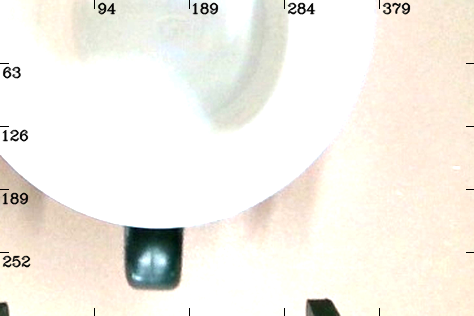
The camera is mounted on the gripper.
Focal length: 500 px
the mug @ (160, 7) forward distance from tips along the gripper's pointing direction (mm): 45
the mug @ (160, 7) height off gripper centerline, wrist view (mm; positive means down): -101
